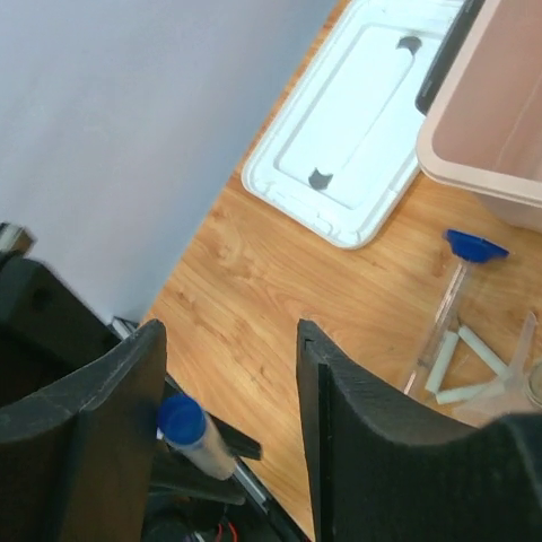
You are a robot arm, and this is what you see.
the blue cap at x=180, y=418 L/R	Left.
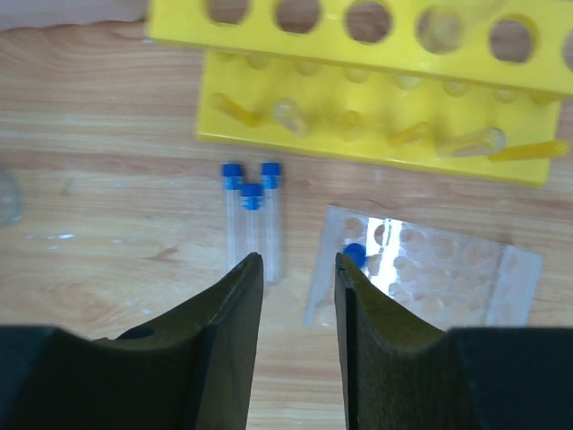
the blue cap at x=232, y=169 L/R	Left.
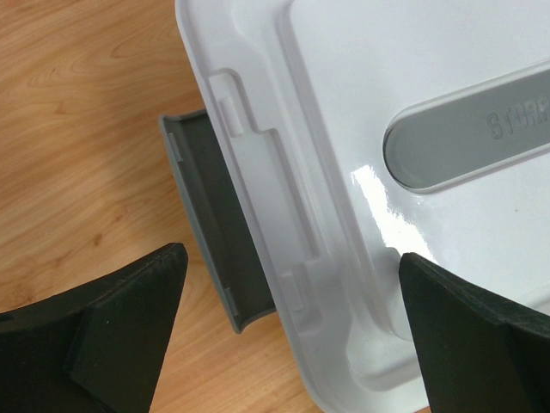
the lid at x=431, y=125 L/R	Right.
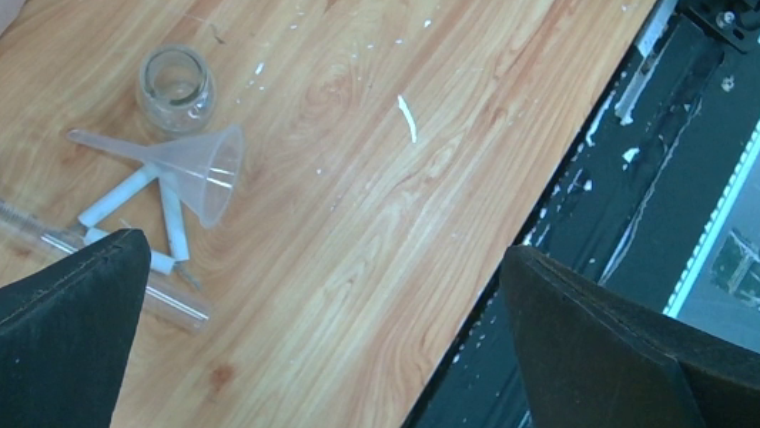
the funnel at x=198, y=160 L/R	Left.
